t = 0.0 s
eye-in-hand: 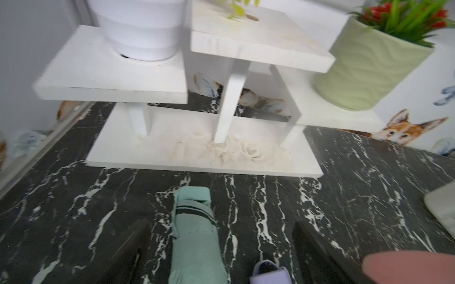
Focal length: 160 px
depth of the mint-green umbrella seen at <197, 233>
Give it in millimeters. approximately 201 millimetres
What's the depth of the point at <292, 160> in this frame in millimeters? approximately 355 millimetres
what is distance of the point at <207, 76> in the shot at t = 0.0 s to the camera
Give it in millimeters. approximately 454 millimetres
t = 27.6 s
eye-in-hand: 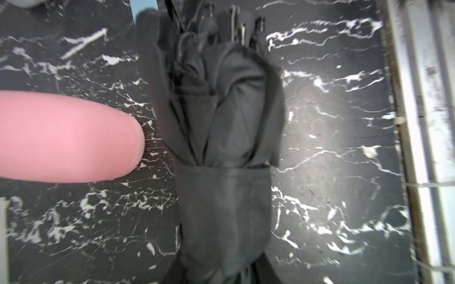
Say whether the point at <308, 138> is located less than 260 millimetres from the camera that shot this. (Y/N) Y
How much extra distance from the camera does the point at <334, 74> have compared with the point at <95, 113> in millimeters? approximately 48 millimetres
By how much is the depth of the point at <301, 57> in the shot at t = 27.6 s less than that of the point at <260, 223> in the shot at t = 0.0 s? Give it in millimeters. 75 millimetres
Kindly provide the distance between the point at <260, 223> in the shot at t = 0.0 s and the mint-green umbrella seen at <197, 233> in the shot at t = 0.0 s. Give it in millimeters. approximately 122 millimetres
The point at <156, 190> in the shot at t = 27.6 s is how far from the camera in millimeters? approximately 200 millimetres
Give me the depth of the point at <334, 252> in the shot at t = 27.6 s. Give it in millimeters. approximately 172 millimetres
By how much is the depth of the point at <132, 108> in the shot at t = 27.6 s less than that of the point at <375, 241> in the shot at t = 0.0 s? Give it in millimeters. 80 millimetres
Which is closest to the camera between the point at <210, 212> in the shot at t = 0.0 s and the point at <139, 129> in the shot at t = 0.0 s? the point at <210, 212> in the shot at t = 0.0 s
